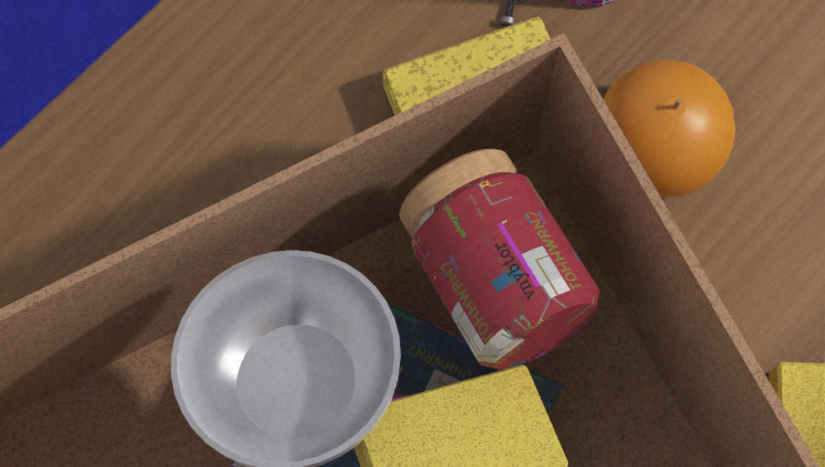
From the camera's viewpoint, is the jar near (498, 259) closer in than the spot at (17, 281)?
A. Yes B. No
A.
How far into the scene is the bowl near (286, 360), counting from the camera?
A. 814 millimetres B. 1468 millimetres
A.
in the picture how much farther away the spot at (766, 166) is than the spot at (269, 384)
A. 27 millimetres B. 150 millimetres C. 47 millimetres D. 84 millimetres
B.
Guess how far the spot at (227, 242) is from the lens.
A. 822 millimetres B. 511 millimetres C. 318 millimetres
A.
